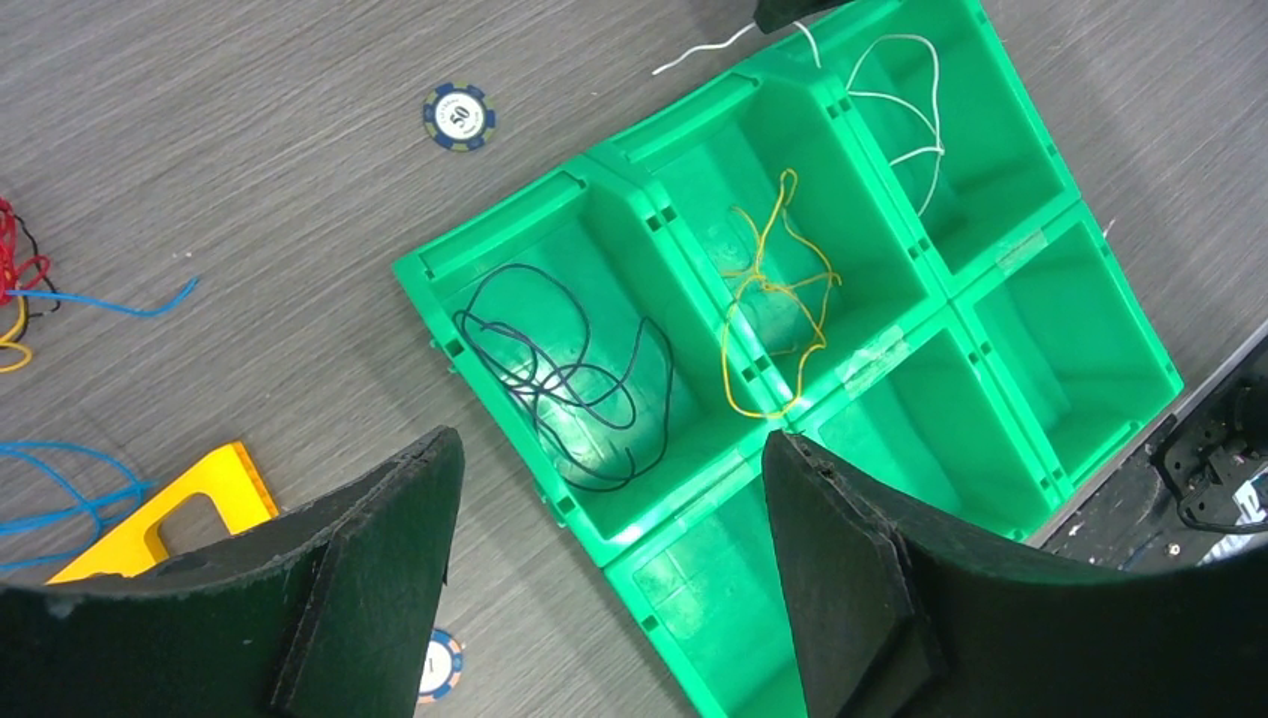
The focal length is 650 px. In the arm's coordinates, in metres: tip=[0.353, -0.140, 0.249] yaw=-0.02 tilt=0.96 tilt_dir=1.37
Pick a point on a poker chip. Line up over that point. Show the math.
Poker chip: pixel (459, 118)
Going straight down, the gripper lands at: (527, 419)
Offset right in the image ≈ -0.040 m
Offset up in the image ≈ 0.173 m
Image right, in the arm's axes = (cos(yaw), sin(yaw)) = (cos(-0.02), sin(-0.02)) = (1.000, -0.020)
Image up, in the arm's axes = (-sin(yaw), cos(yaw)) = (0.020, 1.000)
Move = offset right × image right + offset up × image up = -0.040 × (1.000, -0.020) + 0.173 × (0.020, 1.000) = (-0.037, 0.174) m
New position = tip + move = (0.353, -0.140) + (-0.037, 0.174) = (0.316, 0.034) m
Length of the move = √((-0.037)² + 0.174²) = 0.178 m
Lined up before the move (within 0.02 m)? 0.178 ≥ 0.02, so no
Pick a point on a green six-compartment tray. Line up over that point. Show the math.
Green six-compartment tray: pixel (992, 374)
Going straight down, the gripper lands at: (527, 419)
Offset right in the image ≈ 0.254 m
Offset up in the image ≈ 0.025 m
Image right, in the arm's axes = (cos(yaw), sin(yaw)) = (cos(-0.02), sin(-0.02)) = (1.000, -0.020)
Image up, in the arm's axes = (-sin(yaw), cos(yaw)) = (0.020, 1.000)
Move = offset right × image right + offset up × image up = 0.254 × (1.000, -0.020) + 0.025 × (0.020, 1.000) = (0.255, 0.020) m
New position = tip + move = (0.353, -0.140) + (0.255, 0.020) = (0.608, -0.120) m
Length of the move = √(0.255² + 0.020²) = 0.256 m
Lined up before the move (within 0.02 m)? 0.256 ≥ 0.02, so no
